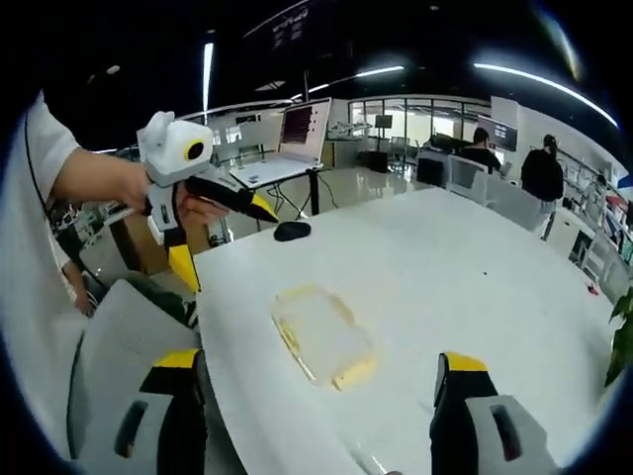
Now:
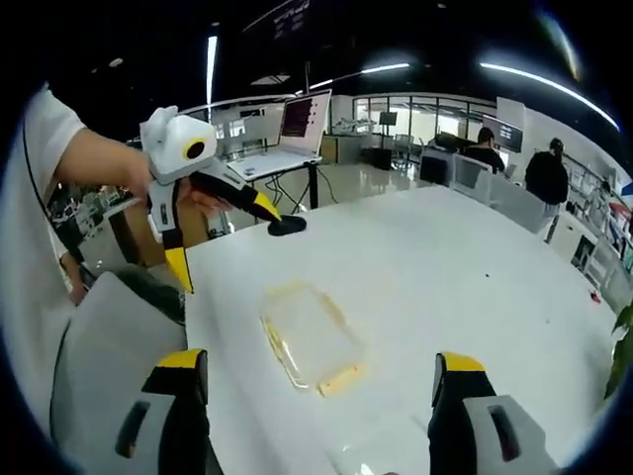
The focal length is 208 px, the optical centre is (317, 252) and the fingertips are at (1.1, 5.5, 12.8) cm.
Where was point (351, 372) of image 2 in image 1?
[363, 366]
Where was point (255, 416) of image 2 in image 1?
[274, 410]
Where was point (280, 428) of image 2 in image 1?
[298, 421]
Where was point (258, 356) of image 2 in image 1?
[273, 354]
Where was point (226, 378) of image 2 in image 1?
[240, 375]
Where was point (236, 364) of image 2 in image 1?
[251, 362]
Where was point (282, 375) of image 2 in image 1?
[298, 371]
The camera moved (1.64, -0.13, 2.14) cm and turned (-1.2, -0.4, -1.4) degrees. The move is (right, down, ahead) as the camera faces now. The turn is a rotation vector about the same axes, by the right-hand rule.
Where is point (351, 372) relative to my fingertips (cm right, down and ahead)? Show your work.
Same point in image 1: (363, 366)
Lens distortion: too large to triangulate
Estimated depth ≈ 23.6 cm
Right of the camera ≈ 4.4 cm
Down from the camera ≈ 15.5 cm
From the fingertips = (right, down, depth) - fingertips = (4.4, 15.5, 23.6) - (1.1, 5.5, 12.8) = (3.3, 10.0, 10.8) cm
If I closed now, would that point be between the fingertips? no
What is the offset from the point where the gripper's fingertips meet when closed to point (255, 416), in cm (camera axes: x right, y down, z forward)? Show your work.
Same point in image 1: (274, 410)
Lens distortion: too large to triangulate
Estimated depth ≈ 18.5 cm
Right of the camera ≈ -7.4 cm
Down from the camera ≈ 19.6 cm
From the fingertips = (right, down, depth) - fingertips = (-7.4, 19.6, 18.5) - (1.1, 5.5, 12.8) = (-8.5, 14.1, 5.7) cm
If I closed now, would that point be between the fingertips? no
